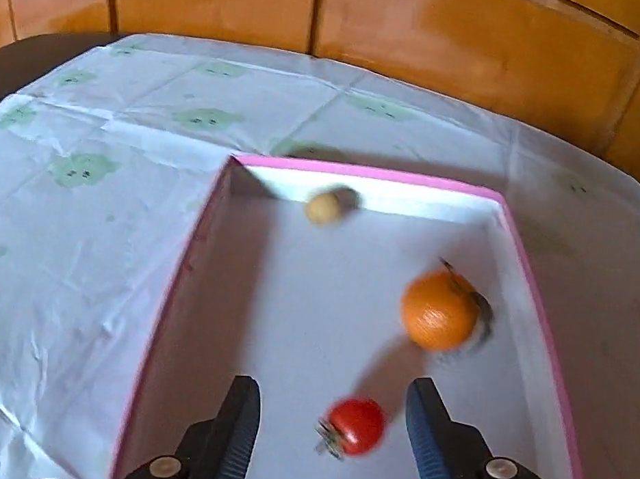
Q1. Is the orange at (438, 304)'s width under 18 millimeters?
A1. nope

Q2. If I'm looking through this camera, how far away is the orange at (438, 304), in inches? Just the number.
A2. 7.6

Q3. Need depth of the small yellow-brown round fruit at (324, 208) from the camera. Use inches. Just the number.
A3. 10.2

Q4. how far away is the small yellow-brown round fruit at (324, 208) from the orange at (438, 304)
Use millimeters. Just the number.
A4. 101

